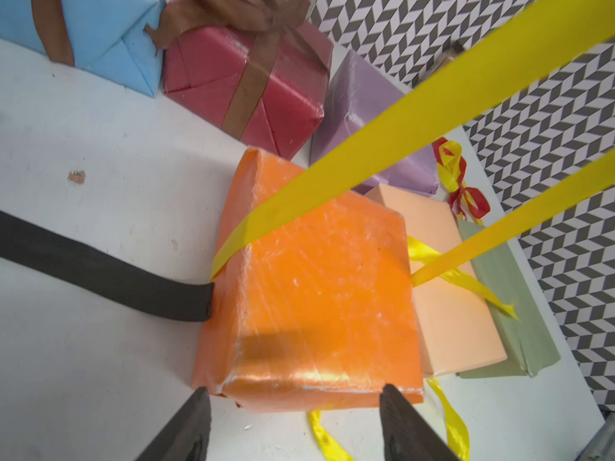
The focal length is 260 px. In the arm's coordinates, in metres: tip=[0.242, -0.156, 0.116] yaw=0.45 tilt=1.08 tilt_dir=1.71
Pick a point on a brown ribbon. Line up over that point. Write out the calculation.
Brown ribbon: pixel (49, 18)
Spot straight below the gripper: (249, 389)
Gap right in the image ≈ -0.149 m
Gap up in the image ≈ 0.211 m
Image right, in the arm's axes = (cos(yaw), sin(yaw)) = (cos(0.45), sin(0.45)) = (0.900, 0.435)
Image up, in the arm's axes = (-sin(yaw), cos(yaw)) = (-0.435, 0.900)
Move = gap right × image right + gap up × image up = -0.149 × (0.900, 0.435) + 0.211 × (-0.435, 0.900) = (-0.226, 0.125) m
Goal = tip + move = (0.242, -0.156) + (-0.226, 0.125) = (0.016, -0.031) m
Length of the move = √((-0.226)² + 0.125²) = 0.258 m
Lined up before the move (within 0.02 m)? 0.258 ≥ 0.02, so no
